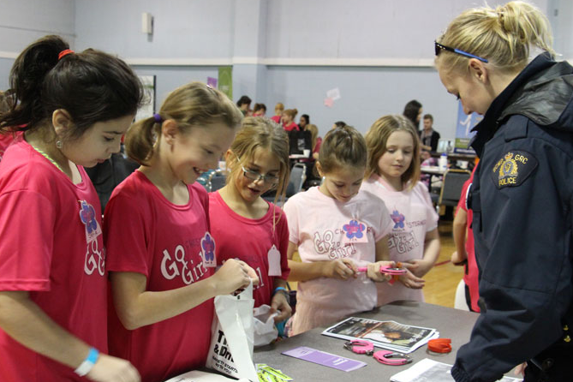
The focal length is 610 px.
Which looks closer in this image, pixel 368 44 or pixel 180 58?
pixel 368 44

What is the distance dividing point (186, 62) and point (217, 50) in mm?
806

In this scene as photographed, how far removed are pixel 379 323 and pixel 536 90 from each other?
1127 mm

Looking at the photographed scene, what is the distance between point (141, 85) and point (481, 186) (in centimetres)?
75

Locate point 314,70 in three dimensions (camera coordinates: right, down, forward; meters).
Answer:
(0.53, -2.24, 11.24)

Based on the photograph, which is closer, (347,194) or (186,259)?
(186,259)

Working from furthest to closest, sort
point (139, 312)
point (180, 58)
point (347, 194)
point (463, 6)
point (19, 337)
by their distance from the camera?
point (180, 58) → point (463, 6) → point (347, 194) → point (139, 312) → point (19, 337)

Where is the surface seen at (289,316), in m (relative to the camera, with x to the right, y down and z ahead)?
(0.01, 0.41, 1.96)

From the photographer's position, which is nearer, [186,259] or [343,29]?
[186,259]

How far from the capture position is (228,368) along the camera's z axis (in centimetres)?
150

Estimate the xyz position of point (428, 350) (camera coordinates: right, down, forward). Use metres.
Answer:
(0.44, 0.49, 1.87)

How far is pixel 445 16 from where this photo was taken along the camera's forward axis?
9.81 metres

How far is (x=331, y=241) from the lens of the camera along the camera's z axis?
234 cm

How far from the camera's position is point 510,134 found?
117 cm

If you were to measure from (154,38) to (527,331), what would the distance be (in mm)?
12988

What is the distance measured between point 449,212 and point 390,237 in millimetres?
6564

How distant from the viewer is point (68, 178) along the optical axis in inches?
49.3

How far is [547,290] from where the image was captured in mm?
1106

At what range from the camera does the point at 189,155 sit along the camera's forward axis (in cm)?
149

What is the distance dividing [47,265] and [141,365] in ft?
1.56

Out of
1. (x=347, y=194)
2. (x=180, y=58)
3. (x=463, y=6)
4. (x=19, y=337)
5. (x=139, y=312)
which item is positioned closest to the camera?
(x=19, y=337)

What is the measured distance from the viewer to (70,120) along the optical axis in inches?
47.4

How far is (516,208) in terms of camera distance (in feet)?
3.67
